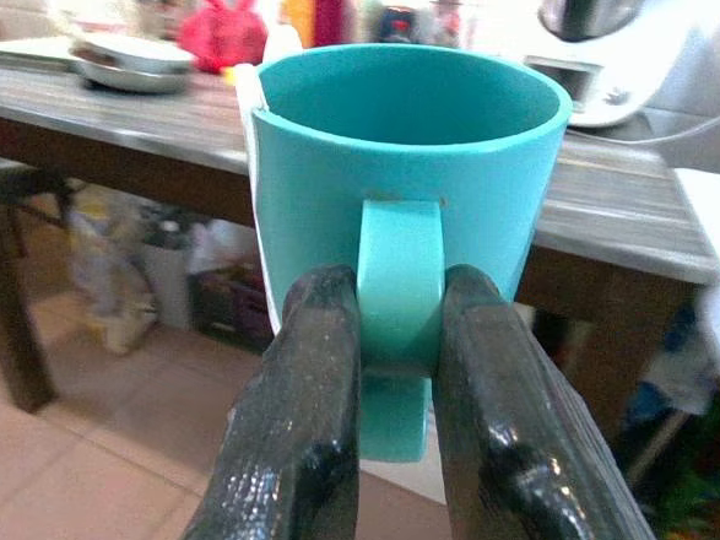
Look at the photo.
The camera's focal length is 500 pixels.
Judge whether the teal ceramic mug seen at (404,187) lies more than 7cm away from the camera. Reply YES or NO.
YES

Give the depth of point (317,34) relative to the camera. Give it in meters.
1.040m

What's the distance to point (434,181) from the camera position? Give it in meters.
0.094m

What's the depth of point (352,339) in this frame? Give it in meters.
0.071m

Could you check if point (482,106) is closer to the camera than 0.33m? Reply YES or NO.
YES

